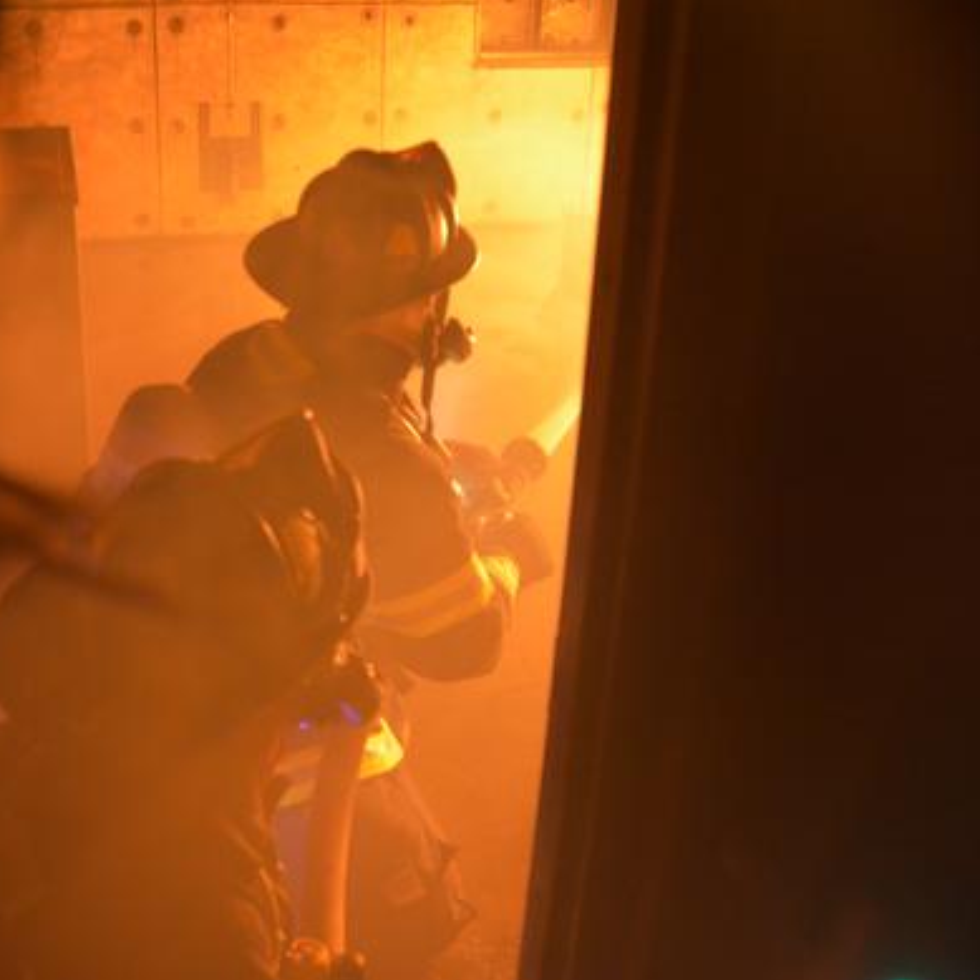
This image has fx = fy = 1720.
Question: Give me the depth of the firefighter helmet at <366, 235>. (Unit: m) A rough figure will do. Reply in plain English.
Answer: Roughly 2.6m.

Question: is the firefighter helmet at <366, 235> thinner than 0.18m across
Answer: no

